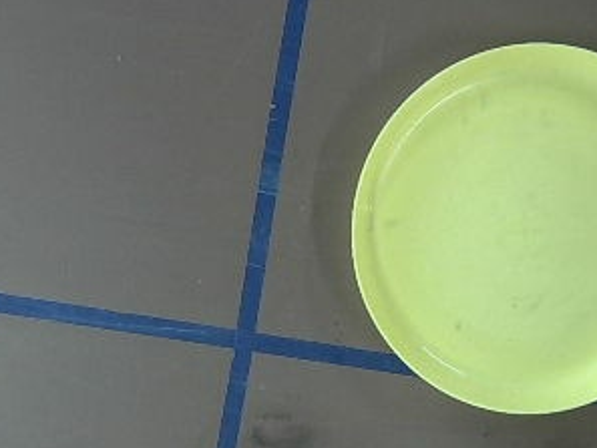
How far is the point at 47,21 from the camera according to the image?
0.467 m

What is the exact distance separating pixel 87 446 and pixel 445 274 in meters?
0.205

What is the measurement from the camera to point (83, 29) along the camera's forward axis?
1.536ft

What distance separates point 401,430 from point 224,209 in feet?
0.484

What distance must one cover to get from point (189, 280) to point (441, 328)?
0.431 ft

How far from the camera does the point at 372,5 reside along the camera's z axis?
1.557ft

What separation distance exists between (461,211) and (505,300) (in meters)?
0.051

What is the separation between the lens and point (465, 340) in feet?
1.564

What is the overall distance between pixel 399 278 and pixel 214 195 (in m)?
0.103

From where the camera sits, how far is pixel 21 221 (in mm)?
469

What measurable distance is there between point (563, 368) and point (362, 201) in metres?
0.137

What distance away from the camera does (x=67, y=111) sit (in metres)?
0.469

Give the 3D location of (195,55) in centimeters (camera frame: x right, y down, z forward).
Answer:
(-5.1, -8.3, 47.1)

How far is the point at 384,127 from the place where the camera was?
0.464 m

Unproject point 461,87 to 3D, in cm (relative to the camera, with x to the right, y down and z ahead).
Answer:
(8.1, -6.7, 46.9)

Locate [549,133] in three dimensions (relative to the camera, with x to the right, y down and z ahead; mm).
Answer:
(127, -45, 476)

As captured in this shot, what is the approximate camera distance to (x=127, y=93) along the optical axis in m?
0.470

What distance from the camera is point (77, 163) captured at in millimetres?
470
